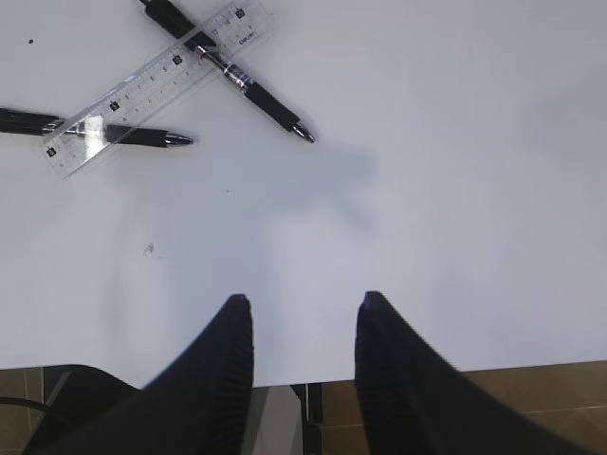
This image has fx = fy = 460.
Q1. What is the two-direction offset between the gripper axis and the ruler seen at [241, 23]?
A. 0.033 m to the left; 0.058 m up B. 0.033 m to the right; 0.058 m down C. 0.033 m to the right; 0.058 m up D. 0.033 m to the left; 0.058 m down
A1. A. 0.033 m to the left; 0.058 m up

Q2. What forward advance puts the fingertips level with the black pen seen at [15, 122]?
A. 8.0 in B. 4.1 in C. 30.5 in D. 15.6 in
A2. A. 8.0 in

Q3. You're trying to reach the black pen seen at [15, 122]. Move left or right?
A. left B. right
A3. A. left

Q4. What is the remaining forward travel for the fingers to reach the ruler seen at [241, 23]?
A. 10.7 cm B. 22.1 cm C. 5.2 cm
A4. B. 22.1 cm

